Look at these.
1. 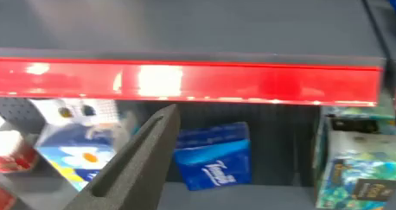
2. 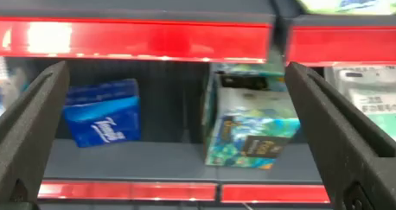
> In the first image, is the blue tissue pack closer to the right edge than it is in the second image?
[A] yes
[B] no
A
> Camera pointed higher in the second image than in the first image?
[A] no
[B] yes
A
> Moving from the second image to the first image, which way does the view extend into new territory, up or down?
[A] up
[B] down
A
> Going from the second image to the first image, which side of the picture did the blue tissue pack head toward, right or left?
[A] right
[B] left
A
